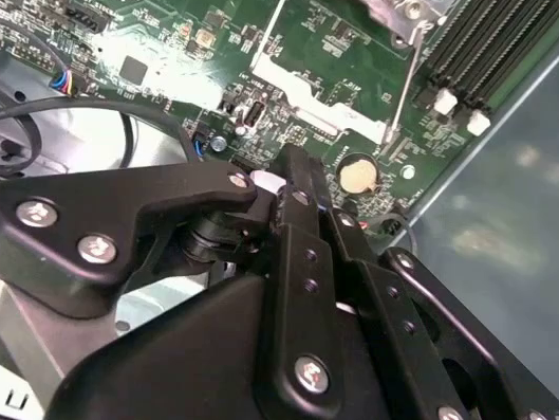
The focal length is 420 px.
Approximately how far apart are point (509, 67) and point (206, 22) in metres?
0.142

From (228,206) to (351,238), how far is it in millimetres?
37

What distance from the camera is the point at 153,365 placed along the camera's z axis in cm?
6.0

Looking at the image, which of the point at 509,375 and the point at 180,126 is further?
the point at 180,126

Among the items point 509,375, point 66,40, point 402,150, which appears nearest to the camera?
point 509,375

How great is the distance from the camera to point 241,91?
0.656ft

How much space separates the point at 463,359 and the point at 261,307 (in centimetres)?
5.5

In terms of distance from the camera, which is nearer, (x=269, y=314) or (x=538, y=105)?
(x=269, y=314)

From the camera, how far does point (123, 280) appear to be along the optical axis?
6.8 centimetres

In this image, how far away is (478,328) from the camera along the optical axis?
10.6 cm

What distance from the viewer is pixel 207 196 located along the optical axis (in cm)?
10.1

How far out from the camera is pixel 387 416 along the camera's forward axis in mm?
73

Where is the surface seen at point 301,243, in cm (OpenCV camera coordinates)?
(0.5, 0.8, 9.7)

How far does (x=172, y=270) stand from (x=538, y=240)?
20.6 cm

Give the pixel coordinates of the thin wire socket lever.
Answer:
(405, 91)

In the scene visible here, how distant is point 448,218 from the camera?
0.218 metres

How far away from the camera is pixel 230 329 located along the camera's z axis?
0.239ft

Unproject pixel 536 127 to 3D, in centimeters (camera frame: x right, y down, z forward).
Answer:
(11.4, -3.7, 18.5)
